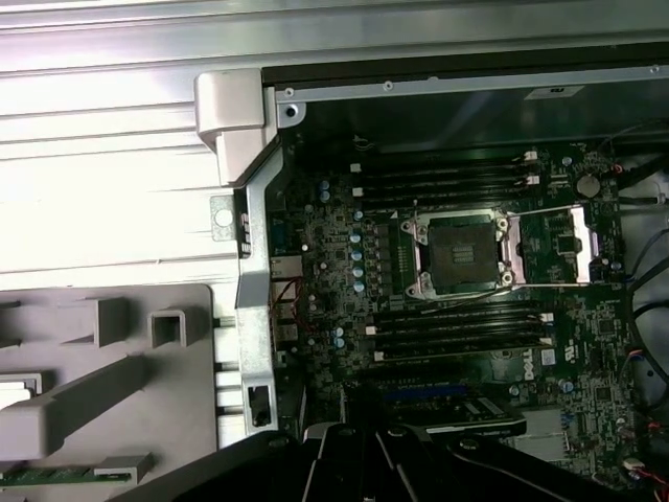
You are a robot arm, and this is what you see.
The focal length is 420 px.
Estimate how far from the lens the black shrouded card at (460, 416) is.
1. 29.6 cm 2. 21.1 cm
1. 29.6 cm
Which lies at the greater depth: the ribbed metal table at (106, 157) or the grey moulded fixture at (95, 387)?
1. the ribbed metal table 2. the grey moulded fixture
1. the ribbed metal table
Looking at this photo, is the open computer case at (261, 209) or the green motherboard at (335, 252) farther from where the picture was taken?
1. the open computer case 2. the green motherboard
2. the green motherboard
